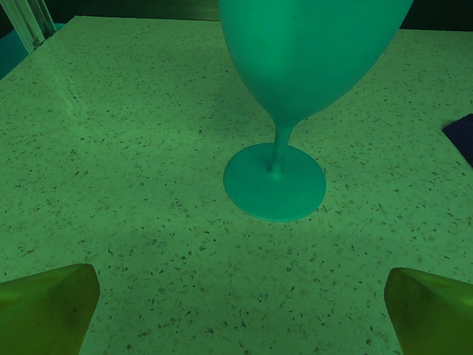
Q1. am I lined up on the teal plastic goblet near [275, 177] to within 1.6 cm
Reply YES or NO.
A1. NO.

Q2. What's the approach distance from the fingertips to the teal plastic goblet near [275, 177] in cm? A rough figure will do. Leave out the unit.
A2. 12

